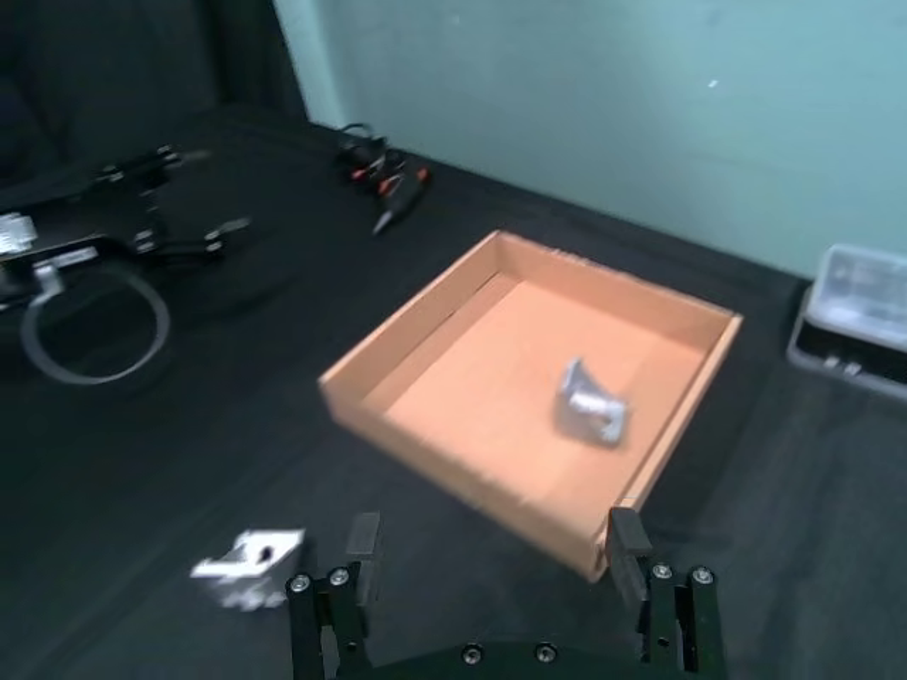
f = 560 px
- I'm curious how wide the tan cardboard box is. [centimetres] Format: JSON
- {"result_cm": 20.3}
